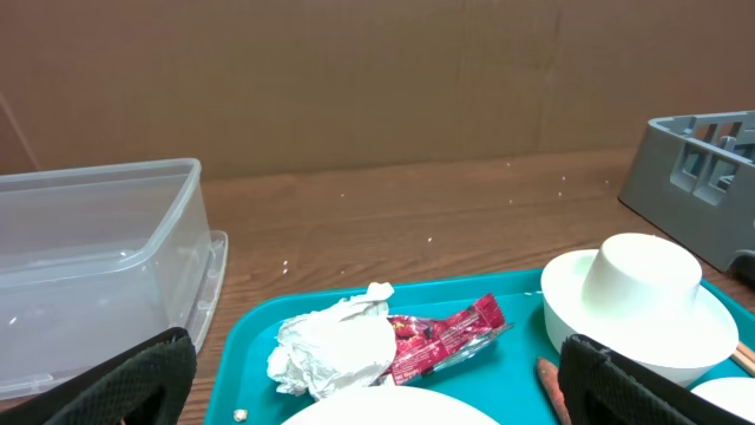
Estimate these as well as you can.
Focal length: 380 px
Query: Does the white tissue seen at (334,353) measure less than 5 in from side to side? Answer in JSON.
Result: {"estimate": true}
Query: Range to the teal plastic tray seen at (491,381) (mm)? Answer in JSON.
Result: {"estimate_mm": 271}
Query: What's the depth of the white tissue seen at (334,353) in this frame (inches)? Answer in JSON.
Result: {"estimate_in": 9.9}
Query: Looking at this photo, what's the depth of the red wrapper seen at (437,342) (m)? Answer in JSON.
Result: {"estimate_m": 0.280}
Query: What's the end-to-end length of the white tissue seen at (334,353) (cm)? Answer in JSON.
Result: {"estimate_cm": 8.9}
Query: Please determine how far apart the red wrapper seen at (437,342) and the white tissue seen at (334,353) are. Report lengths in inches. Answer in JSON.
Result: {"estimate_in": 3.0}
